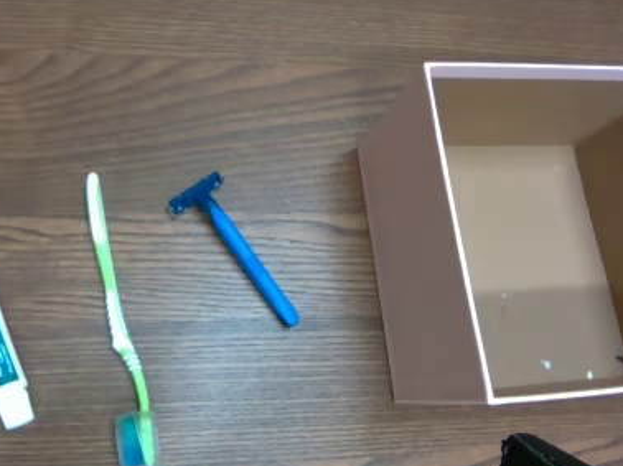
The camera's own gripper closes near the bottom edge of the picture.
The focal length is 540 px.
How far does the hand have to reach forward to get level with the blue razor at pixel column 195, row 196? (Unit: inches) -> Approximately 10.4 in
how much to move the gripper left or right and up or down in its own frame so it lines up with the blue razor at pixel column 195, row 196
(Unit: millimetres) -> Left: 29 mm, down: 44 mm
